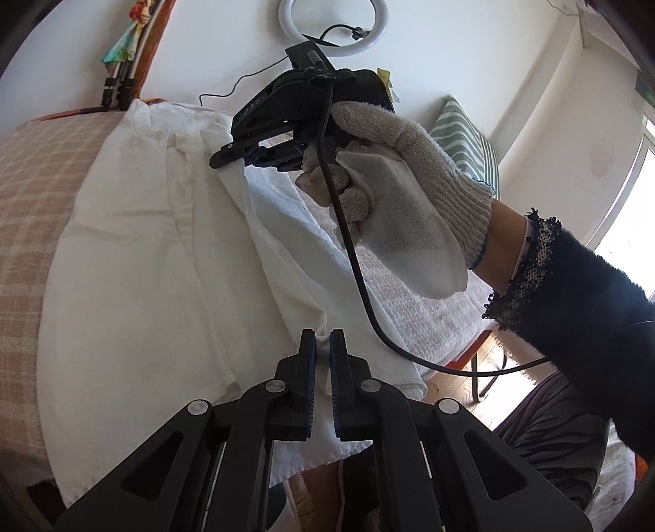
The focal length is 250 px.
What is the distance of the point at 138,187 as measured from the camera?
0.584ft

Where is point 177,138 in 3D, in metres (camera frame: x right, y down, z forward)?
(-0.200, -0.180, 0.267)

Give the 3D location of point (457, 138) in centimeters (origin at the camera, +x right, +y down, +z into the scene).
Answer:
(46.7, -45.4, 69.2)

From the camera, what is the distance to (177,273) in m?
0.14

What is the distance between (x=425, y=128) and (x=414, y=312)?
840 millimetres

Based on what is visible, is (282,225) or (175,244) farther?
(282,225)

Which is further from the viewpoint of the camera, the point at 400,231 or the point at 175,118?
the point at 175,118

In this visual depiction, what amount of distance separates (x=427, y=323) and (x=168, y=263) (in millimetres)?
229

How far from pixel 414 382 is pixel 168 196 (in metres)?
0.25

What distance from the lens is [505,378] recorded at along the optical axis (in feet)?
2.90

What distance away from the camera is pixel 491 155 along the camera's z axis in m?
0.88

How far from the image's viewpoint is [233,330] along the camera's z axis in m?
0.13

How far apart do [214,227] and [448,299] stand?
0.911 ft

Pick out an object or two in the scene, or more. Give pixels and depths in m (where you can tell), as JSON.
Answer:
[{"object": "white garment", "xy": [155, 262], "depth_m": 0.139}, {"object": "checked pink table cover", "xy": [29, 172]}, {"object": "striped cushion", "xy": [467, 135], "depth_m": 0.706}, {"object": "tripod", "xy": [125, 91]}]

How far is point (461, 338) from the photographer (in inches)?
9.77

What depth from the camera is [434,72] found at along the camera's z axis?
1.918 feet

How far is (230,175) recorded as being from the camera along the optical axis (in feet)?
0.66
